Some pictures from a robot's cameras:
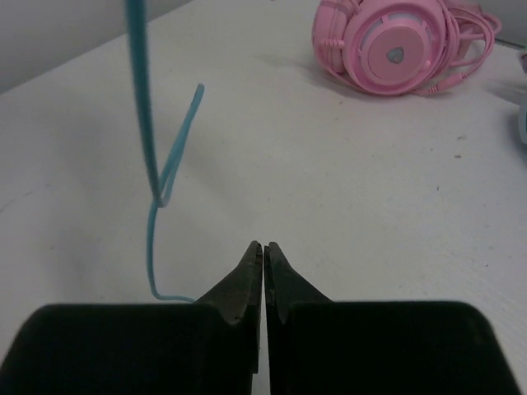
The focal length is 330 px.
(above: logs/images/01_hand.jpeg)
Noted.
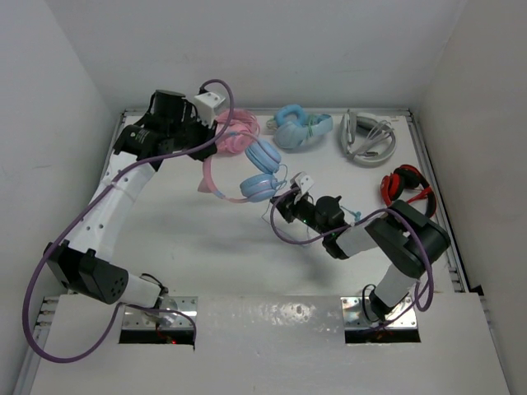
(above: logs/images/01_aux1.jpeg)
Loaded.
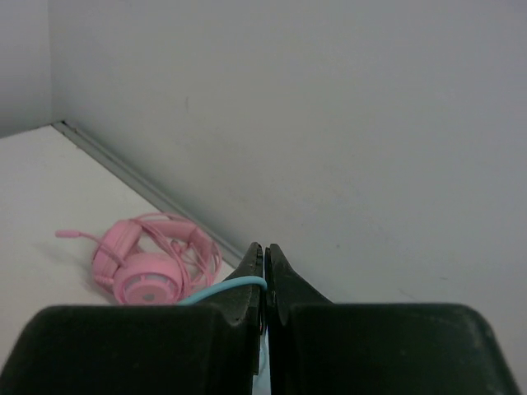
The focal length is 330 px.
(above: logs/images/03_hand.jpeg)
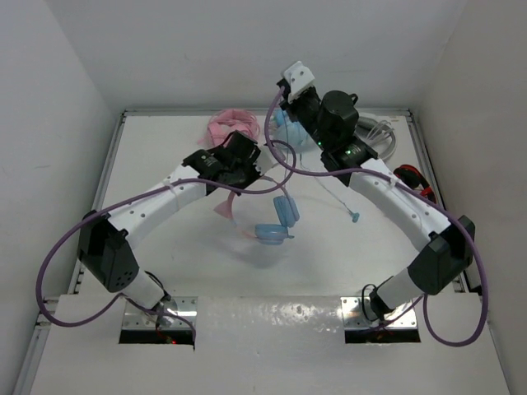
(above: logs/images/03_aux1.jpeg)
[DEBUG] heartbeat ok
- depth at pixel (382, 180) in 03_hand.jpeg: 512 millimeters
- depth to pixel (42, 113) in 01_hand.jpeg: 450 millimeters
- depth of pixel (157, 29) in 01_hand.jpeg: 566 millimeters
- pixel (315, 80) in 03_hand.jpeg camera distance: 495 millimeters
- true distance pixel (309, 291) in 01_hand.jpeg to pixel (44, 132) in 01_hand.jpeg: 467 millimeters
